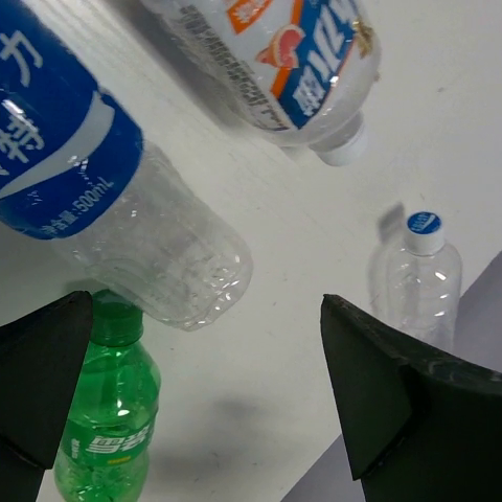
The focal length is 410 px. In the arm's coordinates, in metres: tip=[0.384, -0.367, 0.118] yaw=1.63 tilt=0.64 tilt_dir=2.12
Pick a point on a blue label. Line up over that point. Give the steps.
Blue label: pixel (0, 112)
Going straight down, the gripper lands at: (109, 199)
Error right in the picture ≈ -0.045 m
Error up in the picture ≈ 0.067 m
Picture right, in the arm's axes = (cos(yaw), sin(yaw)) = (cos(1.63), sin(1.63)) = (-0.059, 0.998)
Picture up, in the arm's axes = (-sin(yaw), cos(yaw)) = (-0.998, -0.059)
Move = error right × picture right + error up × picture up = -0.045 × (-0.059, 0.998) + 0.067 × (-0.998, -0.059) = (-0.064, -0.049) m
Goal = tip + move = (0.384, -0.367) + (-0.064, -0.049) = (0.320, -0.416) m
Distance to move = √((-0.064)² + (-0.049)²) = 0.081 m
Lined up before the move (within 0.02 m)? 0.081 ≥ 0.02, so no
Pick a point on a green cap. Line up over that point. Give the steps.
Green cap: pixel (118, 318)
Going straight down, the gripper lands at: (109, 199)
Error right in the picture ≈ -0.015 m (measured parallel to the ground, though from here the point appears right of the landing spot)
Error up in the picture ≈ -0.050 m
Picture right, in the arm's axes = (cos(yaw), sin(yaw)) = (cos(1.63), sin(1.63)) = (-0.059, 0.998)
Picture up, in the arm's axes = (-sin(yaw), cos(yaw)) = (-0.998, -0.059)
Move = error right × picture right + error up × picture up = -0.015 × (-0.059, 0.998) + (-0.050) × (-0.998, -0.059) = (0.051, -0.012) m
Goal = tip + move = (0.384, -0.367) + (0.051, -0.012) = (0.435, -0.379) m
Distance to move = √(0.051² + (-0.012)²) = 0.052 m
Lined up before the move (within 0.02 m)? 0.052 ≥ 0.02, so no
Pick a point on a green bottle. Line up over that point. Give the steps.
Green bottle: pixel (103, 455)
Going straight down, the gripper lands at: (109, 199)
Error right in the picture ≈ -0.045 m
Error up in the picture ≈ -0.127 m
Picture right, in the arm's axes = (cos(yaw), sin(yaw)) = (cos(1.63), sin(1.63)) = (-0.059, 0.998)
Picture up, in the arm's axes = (-sin(yaw), cos(yaw)) = (-0.998, -0.059)
Move = error right × picture right + error up × picture up = -0.045 × (-0.059, 0.998) + (-0.127) × (-0.998, -0.059) = (0.129, -0.037) m
Goal = tip + move = (0.384, -0.367) + (0.129, -0.037) = (0.513, -0.404) m
Distance to move = √(0.129² + (-0.037)²) = 0.134 m
Lined up before the move (within 0.02 m)? 0.134 ≥ 0.02, so no
